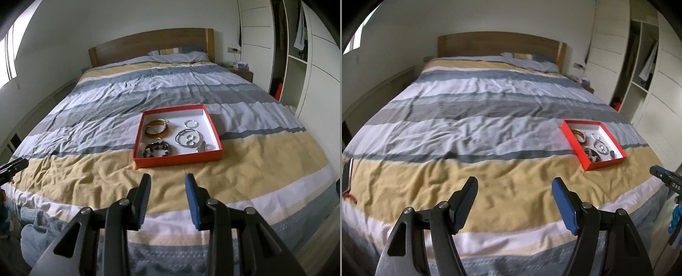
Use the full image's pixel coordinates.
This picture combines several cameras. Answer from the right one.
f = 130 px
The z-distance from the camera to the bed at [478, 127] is 408 millimeters.
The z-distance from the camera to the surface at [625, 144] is 447 millimeters.
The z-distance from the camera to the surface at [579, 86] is 1127 millimeters.
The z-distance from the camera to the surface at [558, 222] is 208 millimeters.
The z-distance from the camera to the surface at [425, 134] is 349 millimeters.
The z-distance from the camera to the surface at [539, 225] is 208 millimeters.
